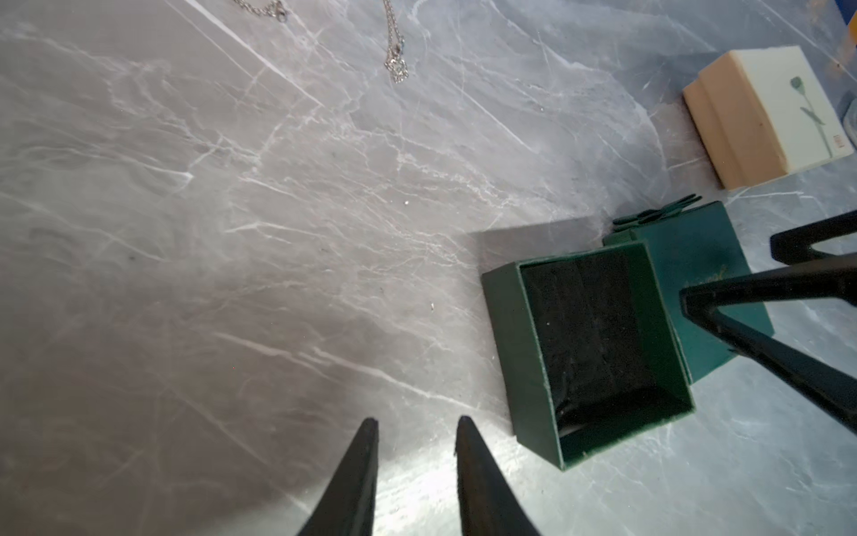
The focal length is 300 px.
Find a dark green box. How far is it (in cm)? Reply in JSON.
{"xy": [563, 451], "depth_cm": 12.9}
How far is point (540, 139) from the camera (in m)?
0.193
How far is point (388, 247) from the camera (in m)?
0.153
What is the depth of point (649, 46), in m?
0.241
